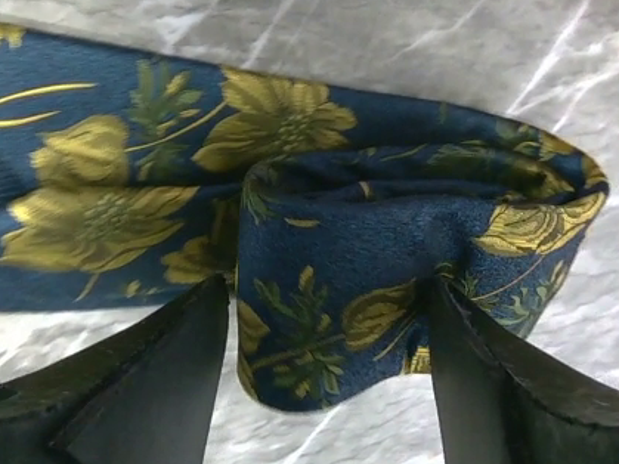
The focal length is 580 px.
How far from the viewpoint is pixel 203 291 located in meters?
0.135

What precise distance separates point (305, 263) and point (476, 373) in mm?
50

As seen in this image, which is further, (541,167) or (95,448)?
(541,167)

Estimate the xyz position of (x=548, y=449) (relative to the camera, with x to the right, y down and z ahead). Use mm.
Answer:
(25, 23, 60)

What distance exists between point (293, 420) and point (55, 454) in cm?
14.7

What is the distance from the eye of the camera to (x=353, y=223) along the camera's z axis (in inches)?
4.98

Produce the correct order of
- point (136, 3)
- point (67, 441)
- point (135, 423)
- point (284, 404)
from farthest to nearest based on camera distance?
point (284, 404)
point (136, 3)
point (135, 423)
point (67, 441)

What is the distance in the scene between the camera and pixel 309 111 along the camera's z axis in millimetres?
145

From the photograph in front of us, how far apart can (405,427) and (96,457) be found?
0.174 m

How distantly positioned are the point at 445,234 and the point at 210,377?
6.4cm

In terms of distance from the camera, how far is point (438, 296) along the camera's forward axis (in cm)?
13.1

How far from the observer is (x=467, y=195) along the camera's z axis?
0.455 ft

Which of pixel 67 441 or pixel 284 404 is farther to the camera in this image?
pixel 284 404

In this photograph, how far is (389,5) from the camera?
0.141 m

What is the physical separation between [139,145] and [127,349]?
0.056m

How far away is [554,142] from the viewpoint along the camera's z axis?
0.168 meters

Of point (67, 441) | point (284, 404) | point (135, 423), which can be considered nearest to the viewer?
point (67, 441)

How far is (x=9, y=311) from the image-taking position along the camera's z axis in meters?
0.146

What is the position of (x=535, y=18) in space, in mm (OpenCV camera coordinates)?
(63, -60, 157)

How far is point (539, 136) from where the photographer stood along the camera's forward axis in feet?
0.548

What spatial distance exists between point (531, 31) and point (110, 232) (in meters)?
0.125

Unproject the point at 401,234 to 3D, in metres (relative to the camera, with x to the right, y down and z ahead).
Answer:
(0.021, 0.000, 0.131)

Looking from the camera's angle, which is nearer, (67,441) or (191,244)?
(67,441)
